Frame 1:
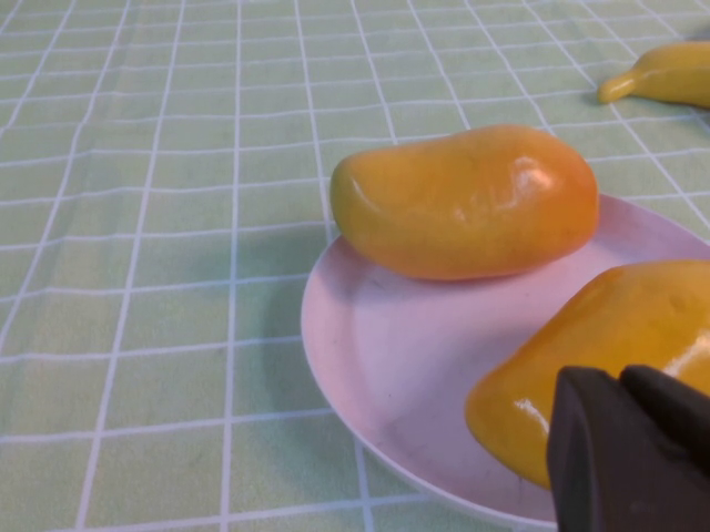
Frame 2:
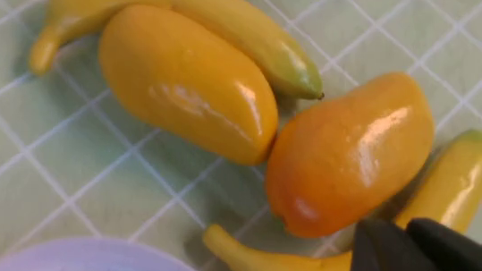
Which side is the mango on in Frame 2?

right

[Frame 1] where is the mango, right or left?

right

